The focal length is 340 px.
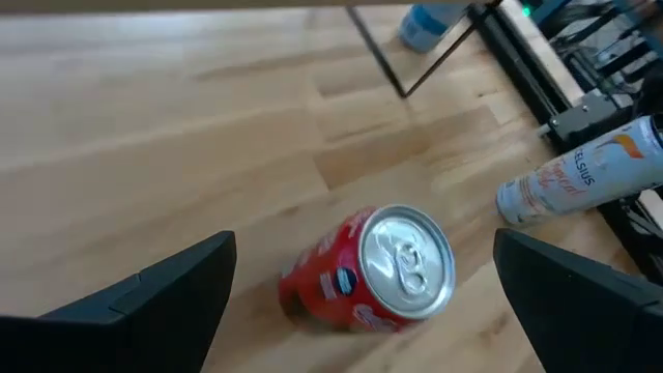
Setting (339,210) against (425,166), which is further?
(425,166)

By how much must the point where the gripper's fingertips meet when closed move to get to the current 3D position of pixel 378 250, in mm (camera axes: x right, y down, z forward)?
(11, 10, 49)

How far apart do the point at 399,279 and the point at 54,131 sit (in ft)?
0.829

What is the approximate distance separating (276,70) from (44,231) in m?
0.228

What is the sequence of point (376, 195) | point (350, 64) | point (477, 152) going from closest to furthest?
point (376, 195) < point (350, 64) < point (477, 152)

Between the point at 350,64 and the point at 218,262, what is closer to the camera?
the point at 218,262

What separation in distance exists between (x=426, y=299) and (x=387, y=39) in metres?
0.362

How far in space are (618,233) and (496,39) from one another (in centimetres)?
32.9

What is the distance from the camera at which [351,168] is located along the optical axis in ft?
1.066

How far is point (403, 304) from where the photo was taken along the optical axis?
15.2 cm

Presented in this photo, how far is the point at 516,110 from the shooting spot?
1.591ft

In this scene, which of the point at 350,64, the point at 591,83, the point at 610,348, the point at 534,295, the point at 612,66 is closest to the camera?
the point at 610,348

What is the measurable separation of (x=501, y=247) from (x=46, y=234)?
255 millimetres

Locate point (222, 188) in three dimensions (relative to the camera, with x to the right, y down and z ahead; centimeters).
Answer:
(-8.8, -0.1, 26.6)

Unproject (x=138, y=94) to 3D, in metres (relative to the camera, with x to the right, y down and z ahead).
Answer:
(-0.157, -0.076, 0.267)

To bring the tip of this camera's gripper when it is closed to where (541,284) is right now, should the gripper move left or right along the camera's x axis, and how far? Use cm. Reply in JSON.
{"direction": "right", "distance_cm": 4.3}

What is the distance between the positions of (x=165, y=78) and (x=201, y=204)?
11.7cm

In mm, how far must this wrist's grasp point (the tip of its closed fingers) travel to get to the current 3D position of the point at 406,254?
61

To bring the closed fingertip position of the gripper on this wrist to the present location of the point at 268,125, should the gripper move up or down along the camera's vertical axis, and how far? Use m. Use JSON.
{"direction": "up", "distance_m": 0.077}

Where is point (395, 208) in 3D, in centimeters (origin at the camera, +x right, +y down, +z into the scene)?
(3.2, 1.0, 17.3)

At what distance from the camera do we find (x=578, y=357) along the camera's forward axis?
0.243 feet

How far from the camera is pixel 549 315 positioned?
8.2cm

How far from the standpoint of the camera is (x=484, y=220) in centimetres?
37.2

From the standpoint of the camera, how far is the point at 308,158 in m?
0.309

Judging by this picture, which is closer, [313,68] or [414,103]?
[313,68]

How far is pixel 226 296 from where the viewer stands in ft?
0.324

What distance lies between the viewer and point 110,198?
0.758ft
